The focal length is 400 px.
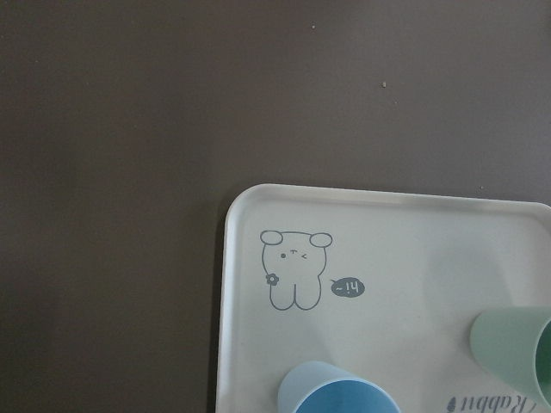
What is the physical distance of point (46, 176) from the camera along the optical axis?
34.8 centimetres

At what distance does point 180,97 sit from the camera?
14.85 inches

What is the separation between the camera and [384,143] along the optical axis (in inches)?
16.07

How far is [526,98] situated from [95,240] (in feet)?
1.55

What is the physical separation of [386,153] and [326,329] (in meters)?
0.18

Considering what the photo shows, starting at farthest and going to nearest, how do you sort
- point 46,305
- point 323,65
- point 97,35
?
point 323,65, point 97,35, point 46,305

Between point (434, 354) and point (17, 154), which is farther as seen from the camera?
point (434, 354)

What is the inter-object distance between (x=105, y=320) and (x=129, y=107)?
19.1 centimetres

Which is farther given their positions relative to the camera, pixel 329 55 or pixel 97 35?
pixel 329 55

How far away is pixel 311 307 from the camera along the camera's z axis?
1.195 ft

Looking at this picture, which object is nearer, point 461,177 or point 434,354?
point 434,354

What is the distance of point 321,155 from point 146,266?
0.19m

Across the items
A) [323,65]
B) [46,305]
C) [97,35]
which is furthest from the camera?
[323,65]

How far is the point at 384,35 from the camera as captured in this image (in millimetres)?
424

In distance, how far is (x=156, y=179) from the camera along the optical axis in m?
0.36

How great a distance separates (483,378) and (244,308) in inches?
9.60

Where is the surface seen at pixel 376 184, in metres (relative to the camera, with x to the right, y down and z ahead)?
(0.100, -0.024, 0.399)

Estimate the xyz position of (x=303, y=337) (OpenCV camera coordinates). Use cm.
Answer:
(2.5, 11.6, 35.9)

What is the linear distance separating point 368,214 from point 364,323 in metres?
0.10

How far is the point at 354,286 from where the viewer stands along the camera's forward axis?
37.4cm

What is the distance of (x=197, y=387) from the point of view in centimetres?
34.6

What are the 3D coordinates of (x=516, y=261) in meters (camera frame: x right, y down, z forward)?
(0.248, 0.054, 0.413)

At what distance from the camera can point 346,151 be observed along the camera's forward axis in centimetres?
39.9
